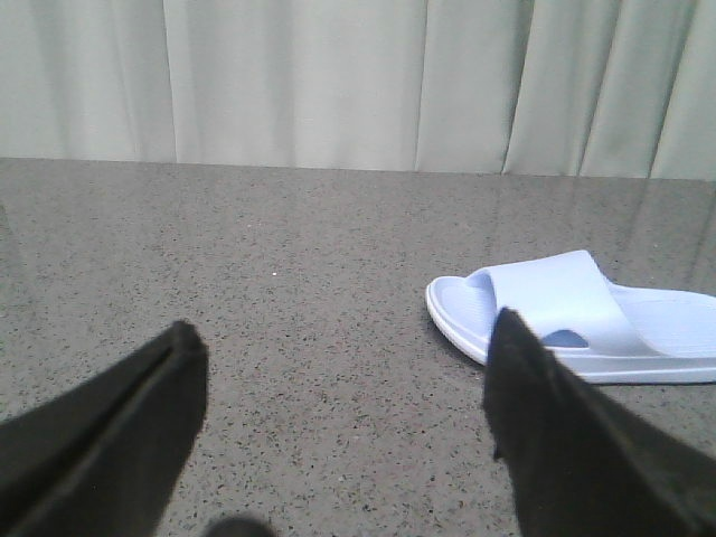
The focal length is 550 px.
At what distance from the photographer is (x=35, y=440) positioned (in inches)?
2.71

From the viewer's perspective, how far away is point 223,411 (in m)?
0.344

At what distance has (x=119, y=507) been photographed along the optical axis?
0.256ft

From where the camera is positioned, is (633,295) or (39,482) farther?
(633,295)

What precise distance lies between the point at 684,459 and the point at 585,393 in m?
0.017

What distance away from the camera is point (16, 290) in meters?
0.461

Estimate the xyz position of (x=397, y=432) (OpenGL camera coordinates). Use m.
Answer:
(0.023, -0.114, -0.332)

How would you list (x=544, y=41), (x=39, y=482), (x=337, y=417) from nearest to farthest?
1. (x=39, y=482)
2. (x=337, y=417)
3. (x=544, y=41)

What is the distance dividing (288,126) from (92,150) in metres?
0.262

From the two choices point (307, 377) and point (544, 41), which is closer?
point (307, 377)

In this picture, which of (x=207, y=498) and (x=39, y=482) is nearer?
(x=39, y=482)

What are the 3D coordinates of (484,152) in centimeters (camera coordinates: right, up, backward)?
(16.5, 11.9, -71.9)

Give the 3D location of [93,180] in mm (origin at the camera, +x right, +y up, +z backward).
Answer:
(-327, 78, -680)

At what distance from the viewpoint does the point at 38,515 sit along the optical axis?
0.063 meters

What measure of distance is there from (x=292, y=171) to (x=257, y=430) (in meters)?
0.445

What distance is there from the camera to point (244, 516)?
28.0 cm

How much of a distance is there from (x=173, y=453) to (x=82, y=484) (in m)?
0.027

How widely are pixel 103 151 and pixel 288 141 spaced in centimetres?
24.5

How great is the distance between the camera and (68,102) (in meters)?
0.700

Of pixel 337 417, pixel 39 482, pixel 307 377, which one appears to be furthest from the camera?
pixel 307 377

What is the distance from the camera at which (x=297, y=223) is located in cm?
58.9

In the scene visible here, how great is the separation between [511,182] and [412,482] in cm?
48.6

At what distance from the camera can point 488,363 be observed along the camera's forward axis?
0.376 ft
